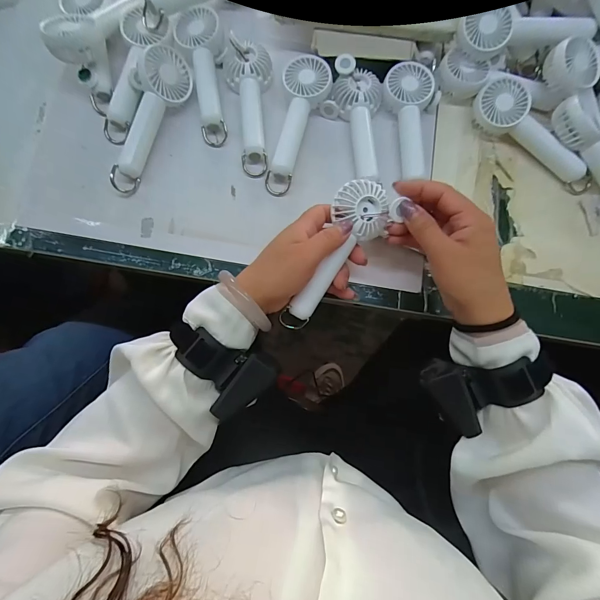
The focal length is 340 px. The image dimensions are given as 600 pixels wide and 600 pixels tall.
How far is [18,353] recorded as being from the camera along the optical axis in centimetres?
53.8

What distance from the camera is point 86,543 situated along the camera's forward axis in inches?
7.24

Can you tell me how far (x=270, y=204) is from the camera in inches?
15.32

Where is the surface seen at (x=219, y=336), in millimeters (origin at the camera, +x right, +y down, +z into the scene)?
(-70, 32, 298)

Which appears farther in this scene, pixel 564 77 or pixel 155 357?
pixel 564 77

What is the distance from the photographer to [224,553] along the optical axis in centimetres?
19.4

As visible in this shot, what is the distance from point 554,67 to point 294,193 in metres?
0.314

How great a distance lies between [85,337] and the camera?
21.92 inches

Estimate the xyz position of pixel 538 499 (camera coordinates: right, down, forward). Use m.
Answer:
(0.194, 0.163, 0.279)

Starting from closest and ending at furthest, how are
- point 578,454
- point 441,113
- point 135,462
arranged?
1. point 578,454
2. point 135,462
3. point 441,113

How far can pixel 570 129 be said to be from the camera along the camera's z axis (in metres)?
0.376

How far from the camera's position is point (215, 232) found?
1.256ft

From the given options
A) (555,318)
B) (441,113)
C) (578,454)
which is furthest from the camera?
(441,113)

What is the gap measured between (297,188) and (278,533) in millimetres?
324

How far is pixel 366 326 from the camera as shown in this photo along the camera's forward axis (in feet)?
3.669

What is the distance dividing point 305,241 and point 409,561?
23.9 cm

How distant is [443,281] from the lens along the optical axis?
0.292 meters

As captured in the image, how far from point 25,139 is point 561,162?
24.27 inches

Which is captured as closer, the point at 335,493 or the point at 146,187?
the point at 335,493

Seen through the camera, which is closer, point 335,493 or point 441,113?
point 335,493

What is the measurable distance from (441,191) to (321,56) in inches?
9.24

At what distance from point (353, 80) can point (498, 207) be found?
0.731ft

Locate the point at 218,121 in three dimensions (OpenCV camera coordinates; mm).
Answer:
(-94, -205, 393)
